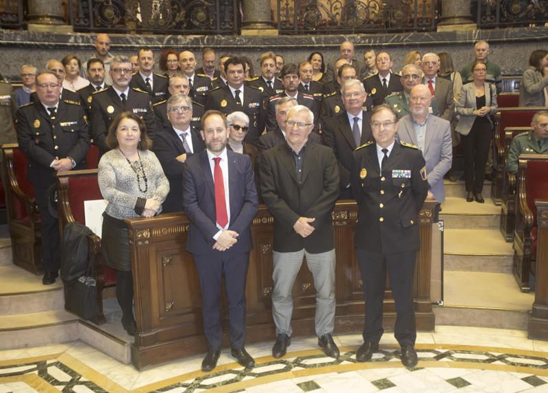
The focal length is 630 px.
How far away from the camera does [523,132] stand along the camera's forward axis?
6020 millimetres

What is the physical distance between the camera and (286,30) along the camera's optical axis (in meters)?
9.21

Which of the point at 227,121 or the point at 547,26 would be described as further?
the point at 547,26

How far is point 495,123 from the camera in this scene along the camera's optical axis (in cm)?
667

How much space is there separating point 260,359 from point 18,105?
3850mm

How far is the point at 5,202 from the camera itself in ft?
18.7

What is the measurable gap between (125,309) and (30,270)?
53.8 inches

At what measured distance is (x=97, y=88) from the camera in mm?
5773

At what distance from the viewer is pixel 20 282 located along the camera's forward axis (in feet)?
16.2

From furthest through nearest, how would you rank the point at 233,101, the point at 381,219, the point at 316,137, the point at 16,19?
the point at 16,19 → the point at 233,101 → the point at 316,137 → the point at 381,219

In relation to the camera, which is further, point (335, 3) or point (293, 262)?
point (335, 3)

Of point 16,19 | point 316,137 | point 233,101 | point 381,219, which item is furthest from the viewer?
point 16,19

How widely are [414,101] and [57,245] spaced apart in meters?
2.94

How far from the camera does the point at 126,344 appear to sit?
13.6 ft

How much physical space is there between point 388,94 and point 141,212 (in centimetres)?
323

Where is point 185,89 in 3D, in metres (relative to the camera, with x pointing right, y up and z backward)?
(-0.70, 0.85, -5.04)

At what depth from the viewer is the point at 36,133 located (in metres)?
4.84

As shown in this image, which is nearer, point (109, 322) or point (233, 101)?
point (109, 322)

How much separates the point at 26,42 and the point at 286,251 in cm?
540

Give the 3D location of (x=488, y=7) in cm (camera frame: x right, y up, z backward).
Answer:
(303, 267, -898)

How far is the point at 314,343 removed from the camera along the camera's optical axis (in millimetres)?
4441

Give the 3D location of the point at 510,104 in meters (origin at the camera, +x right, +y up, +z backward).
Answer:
(2.89, 1.12, -7.74)

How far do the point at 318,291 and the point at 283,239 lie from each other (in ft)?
1.49
